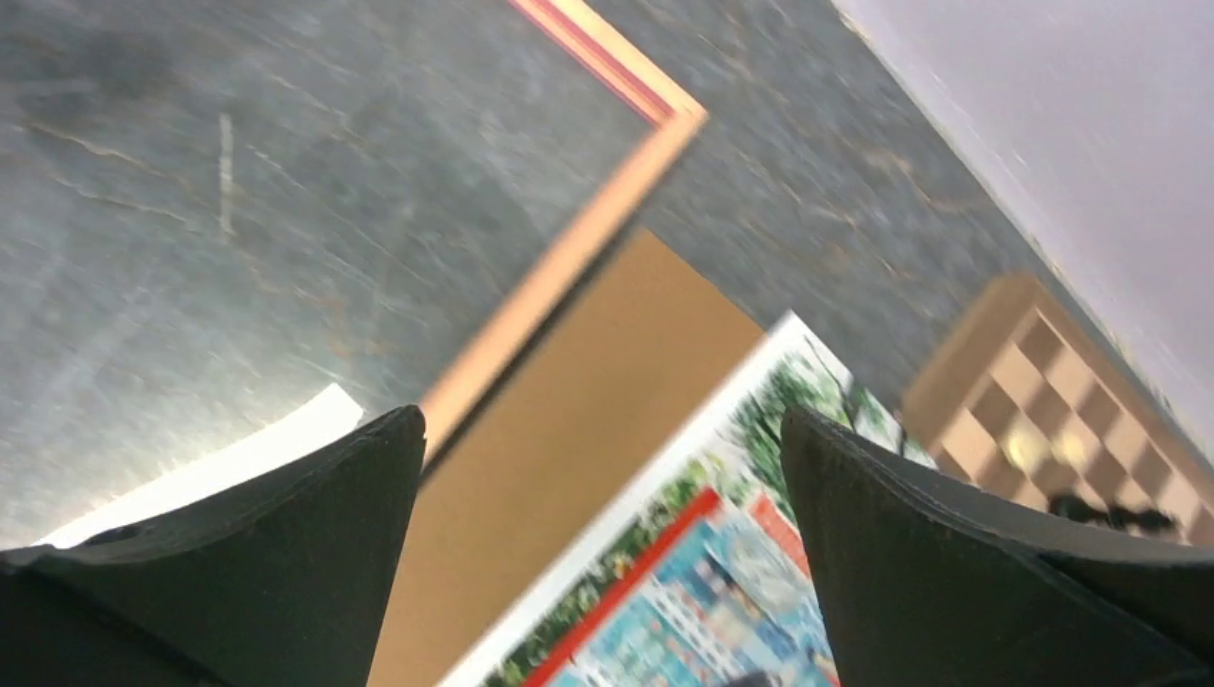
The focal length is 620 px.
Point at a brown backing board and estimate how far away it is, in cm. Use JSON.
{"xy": [650, 339], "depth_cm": 32.8}
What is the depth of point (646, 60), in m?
0.366
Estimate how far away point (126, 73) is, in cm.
30.8
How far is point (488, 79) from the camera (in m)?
0.358
